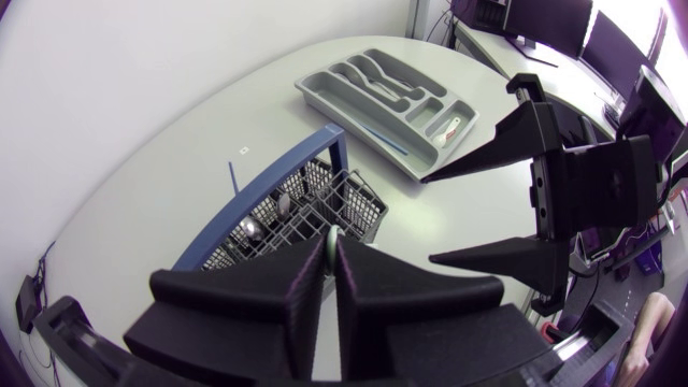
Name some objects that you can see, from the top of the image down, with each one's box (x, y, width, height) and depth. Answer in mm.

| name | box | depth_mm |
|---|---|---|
| white desk | [47, 37, 488, 310] | 388 |
| gray cutlery tray | [296, 48, 183, 133] | 550 |
| metal spoon | [336, 70, 65, 30] | 576 |
| dishwasher cutlery basket | [173, 124, 214, 146] | 284 |
| metal spoon | [276, 192, 14, 29] | 260 |
| metal spoon | [240, 216, 24, 25] | 243 |

